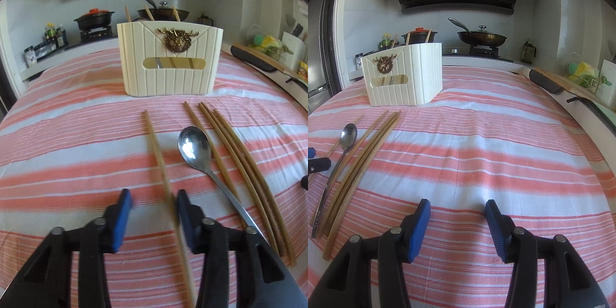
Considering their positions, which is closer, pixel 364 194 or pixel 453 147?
pixel 364 194

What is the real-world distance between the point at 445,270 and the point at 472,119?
20.9 centimetres

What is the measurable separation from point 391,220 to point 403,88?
0.24m

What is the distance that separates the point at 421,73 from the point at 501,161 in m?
0.20

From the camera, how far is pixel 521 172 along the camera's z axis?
0.15 meters

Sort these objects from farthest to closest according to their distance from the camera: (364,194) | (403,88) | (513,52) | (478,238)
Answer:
1. (513,52)
2. (403,88)
3. (364,194)
4. (478,238)

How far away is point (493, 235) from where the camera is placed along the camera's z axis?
86 millimetres

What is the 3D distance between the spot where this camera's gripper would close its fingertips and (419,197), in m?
0.04

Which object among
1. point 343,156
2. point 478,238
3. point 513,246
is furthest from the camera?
point 343,156

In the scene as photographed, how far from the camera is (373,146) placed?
17.5 centimetres

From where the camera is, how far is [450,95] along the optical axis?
0.998 ft

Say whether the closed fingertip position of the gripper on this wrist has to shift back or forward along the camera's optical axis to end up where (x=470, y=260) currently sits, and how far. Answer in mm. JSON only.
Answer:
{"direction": "back", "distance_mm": 40}

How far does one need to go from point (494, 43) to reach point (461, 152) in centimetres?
89.3

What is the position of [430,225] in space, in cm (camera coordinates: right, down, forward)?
(-2.6, 5.9, 10.8)

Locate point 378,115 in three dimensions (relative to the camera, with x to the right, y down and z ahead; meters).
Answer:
(-0.159, -0.077, 0.242)

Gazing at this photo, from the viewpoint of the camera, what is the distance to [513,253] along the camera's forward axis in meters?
0.06

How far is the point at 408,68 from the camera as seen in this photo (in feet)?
0.71

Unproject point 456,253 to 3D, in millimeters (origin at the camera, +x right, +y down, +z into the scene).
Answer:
(-3, 74, 91)

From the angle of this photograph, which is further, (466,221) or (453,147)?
(453,147)

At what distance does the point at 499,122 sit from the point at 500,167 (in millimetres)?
99

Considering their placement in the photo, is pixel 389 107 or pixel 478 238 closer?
pixel 478 238

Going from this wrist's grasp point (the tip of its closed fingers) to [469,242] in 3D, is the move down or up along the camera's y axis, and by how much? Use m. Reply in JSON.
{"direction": "down", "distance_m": 0.023}

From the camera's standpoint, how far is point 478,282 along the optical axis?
7.2cm

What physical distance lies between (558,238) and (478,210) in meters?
0.07

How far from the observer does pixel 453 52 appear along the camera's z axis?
691mm

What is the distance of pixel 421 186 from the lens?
0.449 ft

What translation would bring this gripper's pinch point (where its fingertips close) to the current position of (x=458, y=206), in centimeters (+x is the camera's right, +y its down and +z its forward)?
(0.1, 0.1, -0.4)
